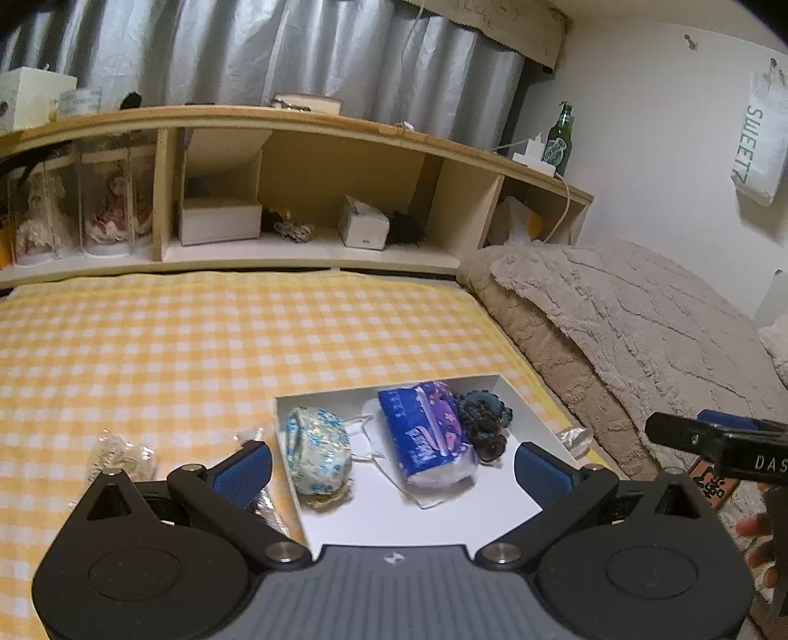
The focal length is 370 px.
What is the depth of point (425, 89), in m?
0.825
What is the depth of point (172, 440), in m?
0.350
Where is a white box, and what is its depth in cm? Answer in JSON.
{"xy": [378, 516], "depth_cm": 34.9}
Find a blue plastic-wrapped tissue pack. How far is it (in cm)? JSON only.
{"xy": [436, 454], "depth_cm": 36.2}
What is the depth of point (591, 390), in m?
0.555
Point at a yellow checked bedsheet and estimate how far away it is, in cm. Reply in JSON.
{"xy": [173, 363], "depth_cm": 43.2}
